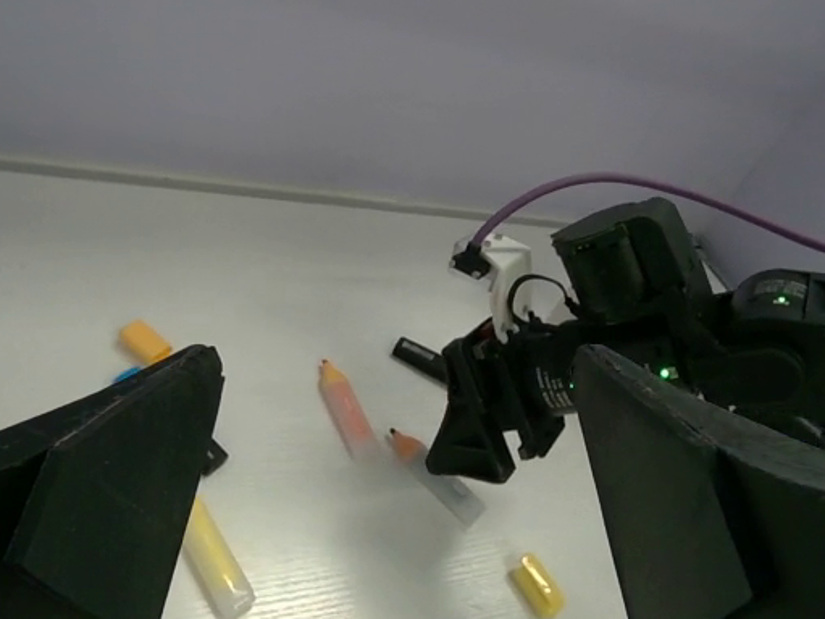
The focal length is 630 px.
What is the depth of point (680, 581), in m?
0.089
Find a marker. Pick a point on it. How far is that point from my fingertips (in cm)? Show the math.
Where the fingertips would meet: pixel (394, 356), depth ~ 14.9 cm
Marker: pixel (452, 492), depth ~ 52.4 cm
Forward = object depth - fingertip depth = 52.4 - 14.9 = 37.5 cm
Right of the fingertips ~ 3.3 cm
Down from the fingertips ~ 15.4 cm
Total distance = sqrt(forward**2 + right**2 + down**2) = sqrt(37.5**2 + 3.3**2 + 15.4**2) = 40.7 cm
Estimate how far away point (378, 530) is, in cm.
47.9
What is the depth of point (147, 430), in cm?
11.1
